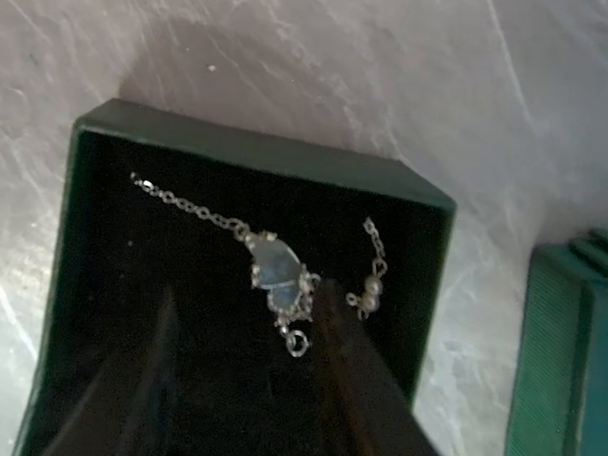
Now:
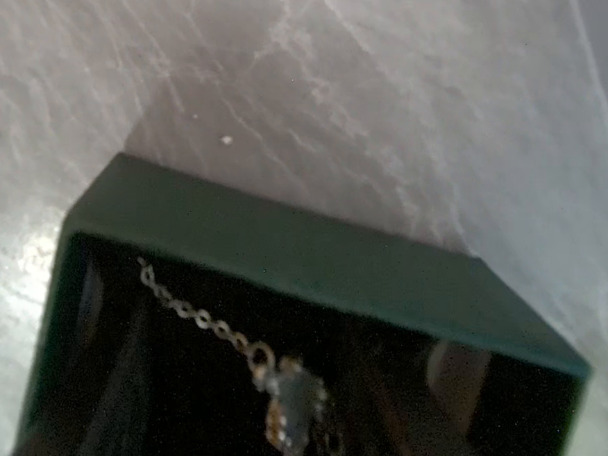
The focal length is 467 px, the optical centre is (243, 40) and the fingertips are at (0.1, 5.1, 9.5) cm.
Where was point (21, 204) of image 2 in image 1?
[51, 117]
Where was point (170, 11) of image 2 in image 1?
out of view
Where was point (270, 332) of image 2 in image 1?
[243, 214]
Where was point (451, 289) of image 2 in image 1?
[366, 168]
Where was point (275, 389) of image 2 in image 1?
[253, 250]
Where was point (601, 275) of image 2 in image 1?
[506, 178]
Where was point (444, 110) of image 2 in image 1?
[379, 46]
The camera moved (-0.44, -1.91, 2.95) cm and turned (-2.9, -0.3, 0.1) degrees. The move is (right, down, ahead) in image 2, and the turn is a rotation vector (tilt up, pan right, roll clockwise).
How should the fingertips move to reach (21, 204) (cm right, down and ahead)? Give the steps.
Match in image 1: (51, 117)
Lens distortion: small
Without the rotation = (51, 117) rotated by (2.9, 0.3, -0.1) degrees = (55, 93)
Parallax in y = 93 − 204 = -111 px
Pixels from centre = 93 − 40 = 53 px
Depth = (focal length × move down − pixels from centre × move ahead) ÷ parallax = (467 × (-1.91) − 53 × 2.95) ÷ (-111) = (-891.97 − 156.35) ÷ (-111) = -1048.32 ÷ (-111) = 9.4 cm
Right of the camera ≈ -4.5 cm
Down from the camera ≈ 3.1 cm
Offset = (right, down, depth) − fingertips = (-4.5, 3.1, 9.4) − (0.1, 5.1, 9.5) = (-4.6, -2.0, -0.1) cm
Between the fingers? maybe
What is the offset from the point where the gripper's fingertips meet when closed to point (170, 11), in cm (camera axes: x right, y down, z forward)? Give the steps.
Match in image 1: out of view, so can't triangulate
Estimated depth ≈ 9.7 cm
Right of the camera = (x − centre x) × depth ÷ focal length = (170 − 243) × 9.7 ÷ 467 = -1.5 cm
Down from the camera = (y − centre y) × depth ÷ focal length = (11 − 40) × 9.7 ÷ 467 = -0.6 cm
Offset = (right, down, depth) − fingertips = (-1.5, -0.6, 9.7) − (0.1, 5.1, 9.5) = (-1.6, -5.7, 0.2) cm
Between the fingers? no
